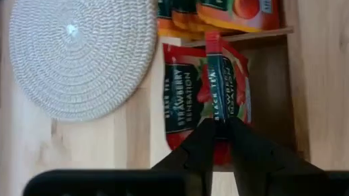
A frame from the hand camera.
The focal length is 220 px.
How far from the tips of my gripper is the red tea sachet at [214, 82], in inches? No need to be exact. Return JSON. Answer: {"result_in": 1}
